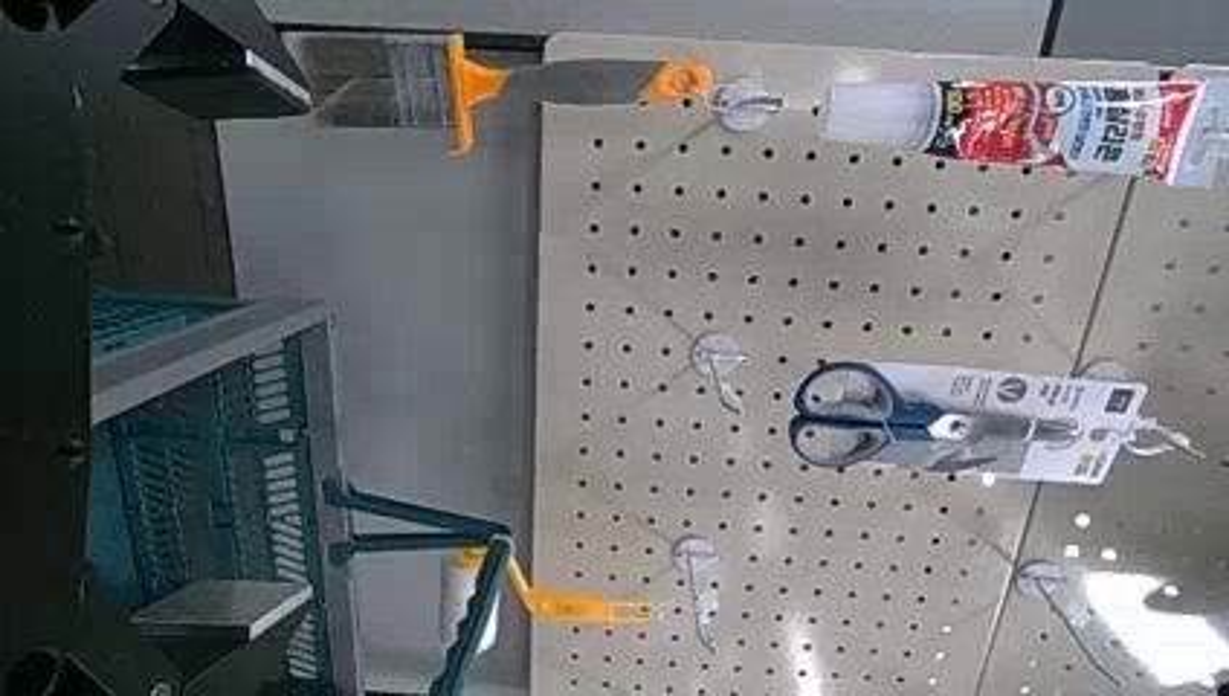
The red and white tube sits 12.6 in from the camera.
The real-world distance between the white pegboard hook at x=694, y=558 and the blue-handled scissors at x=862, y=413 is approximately 8.3 in.
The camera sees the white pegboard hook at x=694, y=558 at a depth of 20.5 in.
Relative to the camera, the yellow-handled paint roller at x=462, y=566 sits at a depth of 17.4 in.
